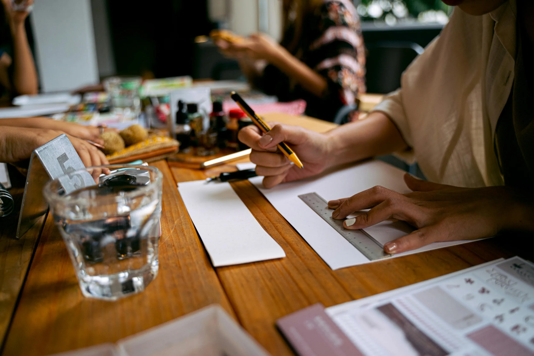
Relative to the camera, the metal table number stand sits at a depth of 432 mm.
Relative to the camera, the metal ruler seen at (348, 234) sits at a depth of 448 mm.
The range offset of the yellow and black pen seen at (265, 128) beyond the glass of water seen at (109, 226) is 211 mm.
Of the two, the surface at (517, 233) and the white card seen at (337, 191), the one nearest the camera is the surface at (517, 233).
